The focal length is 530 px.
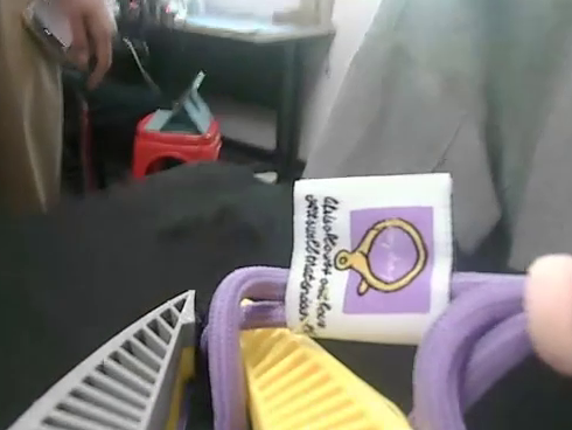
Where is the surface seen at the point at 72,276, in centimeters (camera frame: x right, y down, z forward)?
(-14.6, 4.2, 35.6)

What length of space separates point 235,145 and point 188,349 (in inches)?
90.87

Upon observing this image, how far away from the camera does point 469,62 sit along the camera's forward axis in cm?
57.4

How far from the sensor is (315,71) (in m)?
2.25

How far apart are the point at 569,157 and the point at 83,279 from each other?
474 millimetres

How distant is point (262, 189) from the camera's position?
0.51 m

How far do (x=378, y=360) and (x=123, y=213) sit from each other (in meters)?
0.24

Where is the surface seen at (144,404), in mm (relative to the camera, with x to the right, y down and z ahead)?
(-25, 34, 93)

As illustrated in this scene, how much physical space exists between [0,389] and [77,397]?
21.3 cm

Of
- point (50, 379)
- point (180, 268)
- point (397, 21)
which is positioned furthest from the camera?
point (397, 21)

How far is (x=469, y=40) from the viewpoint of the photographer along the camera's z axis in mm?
568

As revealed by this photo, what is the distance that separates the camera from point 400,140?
0.62 meters

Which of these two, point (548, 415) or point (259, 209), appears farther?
point (259, 209)

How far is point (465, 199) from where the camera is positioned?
60.1 cm

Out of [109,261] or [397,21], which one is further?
[397,21]

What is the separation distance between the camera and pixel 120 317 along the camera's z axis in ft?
1.06

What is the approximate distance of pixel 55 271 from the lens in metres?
0.36

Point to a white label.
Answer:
(372,256)
